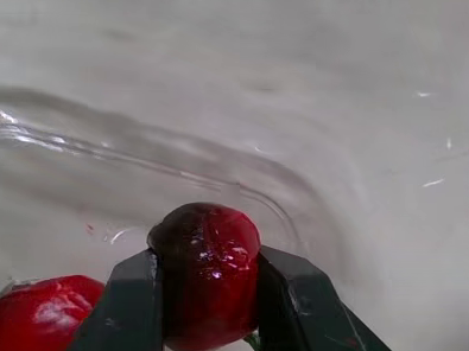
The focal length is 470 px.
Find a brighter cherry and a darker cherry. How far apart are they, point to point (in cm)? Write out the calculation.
Brighter cherry: pixel (37, 336), depth ≈ 10.5 cm
Darker cherry: pixel (204, 284), depth ≈ 8.6 cm
Offset across the image ≈ 3.9 cm
Depth offset = 10.5 − 8.6 = 1.9 cm
Distance = √(offset across the image² + depth offset²) = √(3.9² + 1.9²) = 4.3 cm
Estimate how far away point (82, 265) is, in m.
0.120
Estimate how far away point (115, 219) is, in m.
0.124
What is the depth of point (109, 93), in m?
0.126
